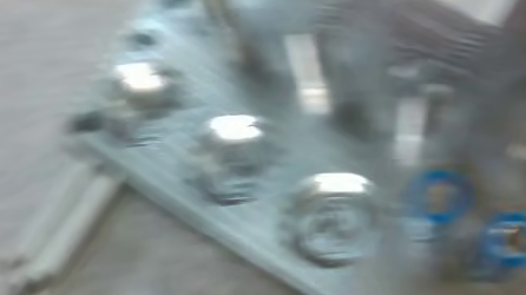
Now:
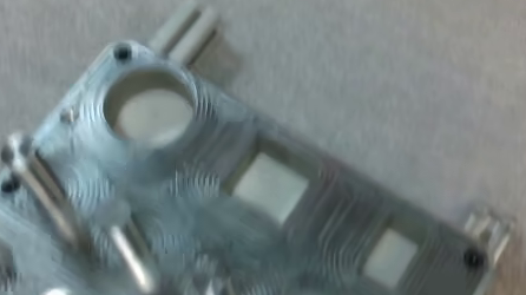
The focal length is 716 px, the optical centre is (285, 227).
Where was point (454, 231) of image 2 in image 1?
out of view
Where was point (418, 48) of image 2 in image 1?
out of view
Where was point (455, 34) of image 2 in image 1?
out of view
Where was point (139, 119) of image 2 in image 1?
out of view
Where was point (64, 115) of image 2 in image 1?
out of view
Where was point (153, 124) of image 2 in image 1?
out of view
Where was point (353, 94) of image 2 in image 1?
out of view
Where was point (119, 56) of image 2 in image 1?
out of view
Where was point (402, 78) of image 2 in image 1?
out of view
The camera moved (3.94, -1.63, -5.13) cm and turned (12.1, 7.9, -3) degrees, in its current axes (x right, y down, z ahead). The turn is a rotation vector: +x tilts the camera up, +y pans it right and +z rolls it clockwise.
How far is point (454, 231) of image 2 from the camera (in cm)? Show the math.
Match in image 1: out of view, so can't triangulate
Estimated depth ≈ 37.1 cm
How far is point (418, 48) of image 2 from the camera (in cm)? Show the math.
Match in image 1: out of view, so can't triangulate
Estimated depth ≈ 47.1 cm
